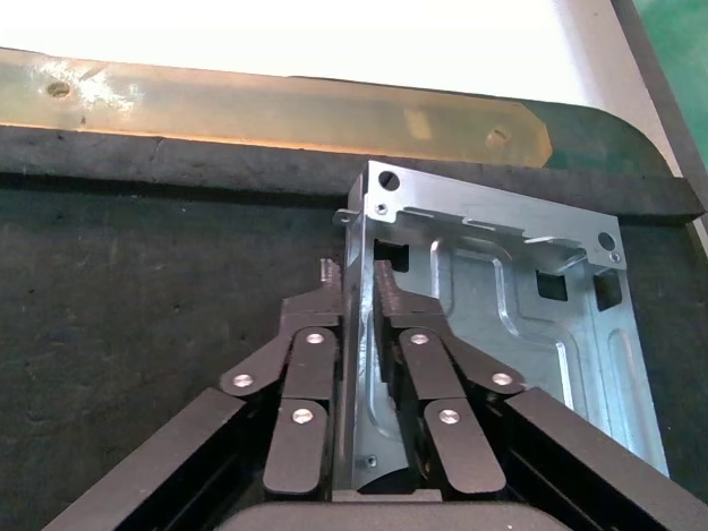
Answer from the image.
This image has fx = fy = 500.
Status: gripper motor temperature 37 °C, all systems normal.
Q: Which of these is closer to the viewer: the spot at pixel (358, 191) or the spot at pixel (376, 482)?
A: spot at pixel (376, 482)
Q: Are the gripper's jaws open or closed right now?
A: Nearly closed
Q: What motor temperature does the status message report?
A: 37 °C
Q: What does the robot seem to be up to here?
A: Gripping a metal tray's edge
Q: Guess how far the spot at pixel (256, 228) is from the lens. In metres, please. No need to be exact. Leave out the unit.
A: 0.18
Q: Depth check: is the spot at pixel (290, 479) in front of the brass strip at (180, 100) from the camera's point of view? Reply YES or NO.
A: YES
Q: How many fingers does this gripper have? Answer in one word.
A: Two
